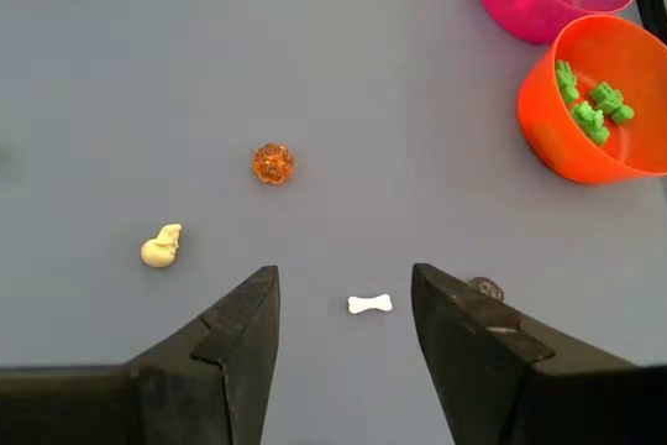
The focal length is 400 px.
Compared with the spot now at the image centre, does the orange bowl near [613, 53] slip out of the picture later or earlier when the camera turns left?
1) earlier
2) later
1)
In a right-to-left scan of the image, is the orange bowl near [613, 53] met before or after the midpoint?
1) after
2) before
2)
